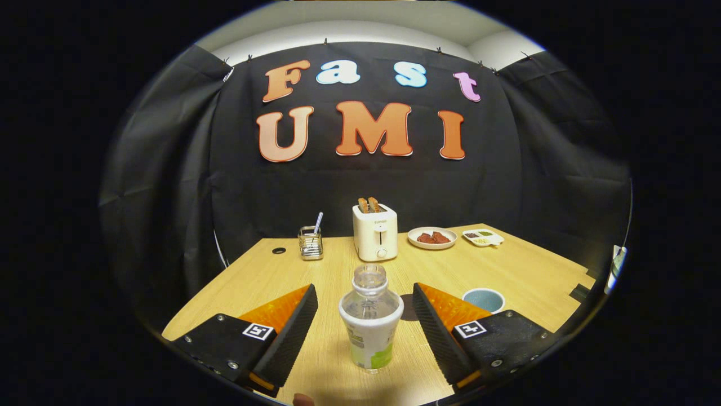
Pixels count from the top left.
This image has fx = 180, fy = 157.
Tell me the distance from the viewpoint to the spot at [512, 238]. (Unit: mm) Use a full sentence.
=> From where the picture was taken, the spot at [512, 238] is about 540mm away.
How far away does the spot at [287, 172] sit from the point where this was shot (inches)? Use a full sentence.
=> Seen from the camera, the spot at [287, 172] lies at a depth of 29.2in.
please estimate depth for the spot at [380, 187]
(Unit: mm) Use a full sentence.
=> The z-distance from the camera to the spot at [380, 187] is 778mm.
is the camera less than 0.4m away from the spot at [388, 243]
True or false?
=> False.
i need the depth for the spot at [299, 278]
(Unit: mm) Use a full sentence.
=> From where the picture was taken, the spot at [299, 278] is about 433mm away.
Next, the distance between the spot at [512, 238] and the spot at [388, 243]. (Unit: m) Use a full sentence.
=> As the crow flies, the spot at [512, 238] to the spot at [388, 243] is 0.496m.
